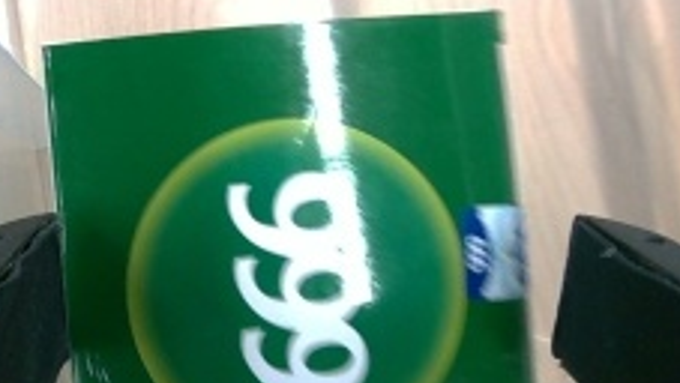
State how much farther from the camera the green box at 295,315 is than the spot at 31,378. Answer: 26mm
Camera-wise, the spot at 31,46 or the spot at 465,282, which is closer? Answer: The spot at 465,282
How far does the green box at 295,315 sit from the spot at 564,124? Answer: 134mm
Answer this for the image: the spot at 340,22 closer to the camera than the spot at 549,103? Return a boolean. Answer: True
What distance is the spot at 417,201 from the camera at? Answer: 109mm
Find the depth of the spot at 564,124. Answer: 208mm
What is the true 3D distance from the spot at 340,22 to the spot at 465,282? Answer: 47mm
